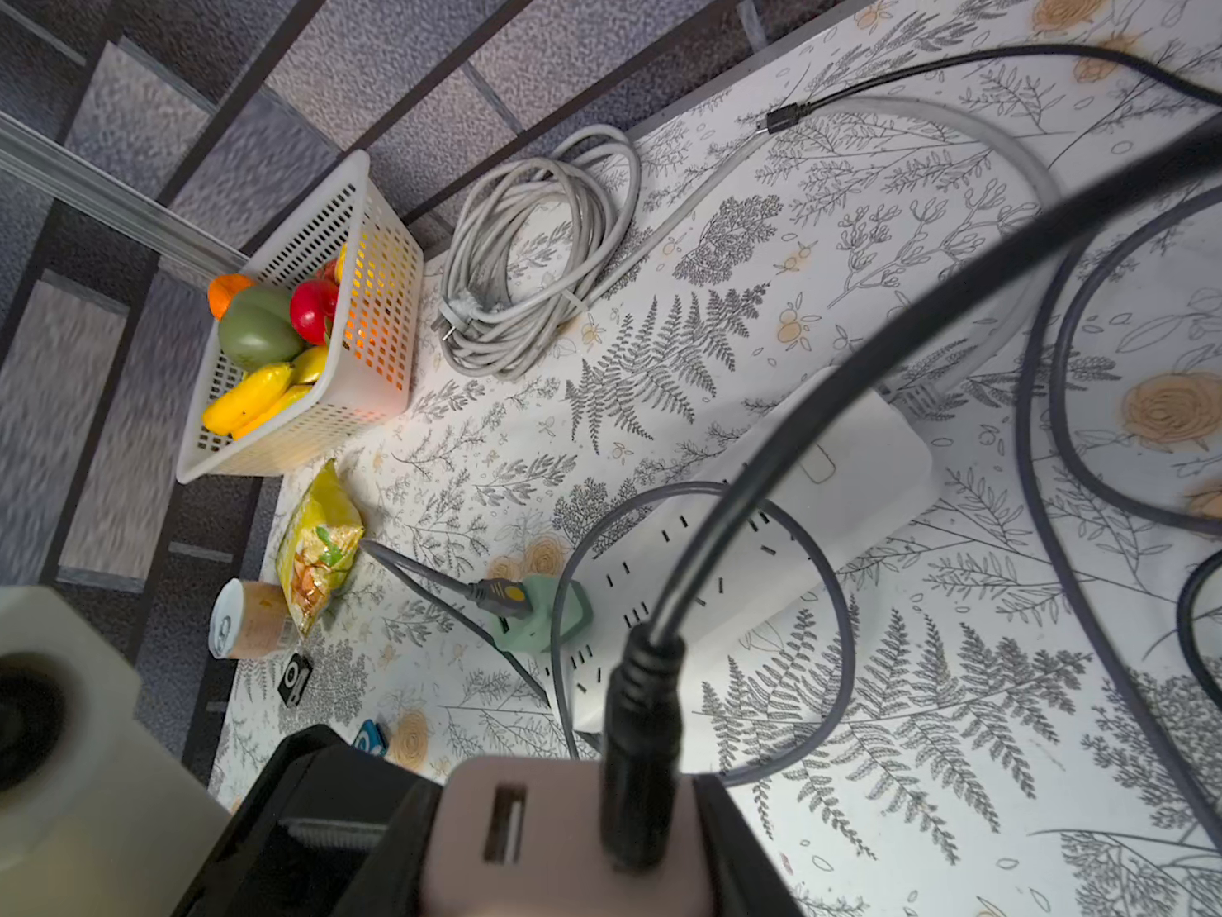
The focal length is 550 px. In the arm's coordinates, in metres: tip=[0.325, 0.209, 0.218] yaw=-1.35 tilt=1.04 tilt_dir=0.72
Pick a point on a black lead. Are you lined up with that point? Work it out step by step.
Black lead: at (642, 750)
Where the gripper would land if lowered vertically: (561, 813)
Gap right in the picture ≈ 0.028 m
Gap up in the picture ≈ 0.009 m
Picture right, in the arm's axes = (cos(yaw), sin(yaw)) = (cos(-1.35), sin(-1.35)) = (0.219, -0.976)
Picture up, in the arm's axes = (-sin(yaw), cos(yaw)) = (0.976, 0.219)
Move = gap right · picture right + gap up · picture up = 0.028 · (0.219, -0.976) + 0.009 · (0.976, 0.219) = (0.015, -0.025) m
New position = tip + move = (0.325, 0.209) + (0.015, -0.025) = (0.340, 0.184) m
Distance to move = √(0.015² + (-0.025)²) = 0.029 m
Lined up (within 0.02 m)? 0.029 ≥ 0.02, so no
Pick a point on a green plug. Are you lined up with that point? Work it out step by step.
Green plug: at (541, 598)
Where the gripper would land if lowered vertically: (561, 813)
Gap right in the picture ≈ -0.123 m
Gap up in the picture ≈ 0.077 m
Picture right, in the arm's axes = (cos(yaw), sin(yaw)) = (cos(-1.35), sin(-1.35)) = (0.219, -0.976)
Picture up, in the arm's axes = (-sin(yaw), cos(yaw)) = (0.976, 0.219)
Move = gap right · picture right + gap up · picture up = -0.123 · (0.219, -0.976) + 0.077 · (0.976, 0.219) = (0.048, 0.137) m
New position = tip + move = (0.325, 0.209) + (0.048, 0.137) = (0.373, 0.346) m
Distance to move = √(0.048² + 0.137²) = 0.145 m
Lined up (within 0.02 m)? 0.145 ≥ 0.02, so no
